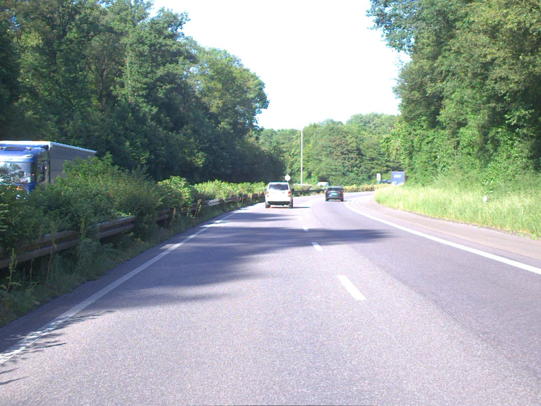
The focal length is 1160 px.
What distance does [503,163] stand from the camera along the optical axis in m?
60.9

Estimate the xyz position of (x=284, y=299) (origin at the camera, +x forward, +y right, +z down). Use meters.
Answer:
(15.65, 0.20, 1.29)

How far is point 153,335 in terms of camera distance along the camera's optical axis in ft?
39.3

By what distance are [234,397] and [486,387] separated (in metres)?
1.97

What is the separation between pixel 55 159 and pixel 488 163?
26052 mm

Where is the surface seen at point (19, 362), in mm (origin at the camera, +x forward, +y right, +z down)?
(10043, -2169, 1366)

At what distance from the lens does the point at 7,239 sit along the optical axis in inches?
522

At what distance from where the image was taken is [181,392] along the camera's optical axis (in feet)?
28.3

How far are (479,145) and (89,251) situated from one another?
167 ft

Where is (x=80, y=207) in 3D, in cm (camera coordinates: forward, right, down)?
(1949, -319, 8)

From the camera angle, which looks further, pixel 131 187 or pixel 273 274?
pixel 131 187

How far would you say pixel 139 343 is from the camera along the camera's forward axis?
11.3 m

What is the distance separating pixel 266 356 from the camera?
10484 mm

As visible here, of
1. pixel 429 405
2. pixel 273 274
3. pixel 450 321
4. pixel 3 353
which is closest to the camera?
pixel 429 405

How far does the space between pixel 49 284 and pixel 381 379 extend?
28.5ft

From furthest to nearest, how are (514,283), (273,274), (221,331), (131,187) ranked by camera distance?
(131,187), (273,274), (514,283), (221,331)

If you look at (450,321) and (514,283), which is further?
(514,283)

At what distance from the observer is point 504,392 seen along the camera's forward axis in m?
8.72

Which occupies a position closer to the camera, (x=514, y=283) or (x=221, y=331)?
(x=221, y=331)

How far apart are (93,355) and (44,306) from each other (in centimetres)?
390

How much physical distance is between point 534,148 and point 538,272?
33.9m

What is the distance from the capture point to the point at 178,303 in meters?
14.9

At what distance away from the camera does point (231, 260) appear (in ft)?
77.3
